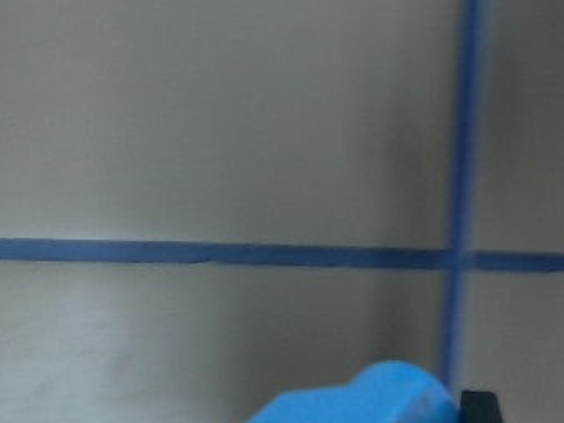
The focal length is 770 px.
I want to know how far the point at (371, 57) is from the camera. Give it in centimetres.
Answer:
37.6 centimetres
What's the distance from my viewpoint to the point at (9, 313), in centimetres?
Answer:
38.3 centimetres
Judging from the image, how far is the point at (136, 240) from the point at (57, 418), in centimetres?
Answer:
9.1 centimetres
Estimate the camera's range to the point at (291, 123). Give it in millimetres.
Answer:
378 millimetres
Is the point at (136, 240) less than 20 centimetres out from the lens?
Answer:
no
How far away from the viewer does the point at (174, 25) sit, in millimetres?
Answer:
376 millimetres
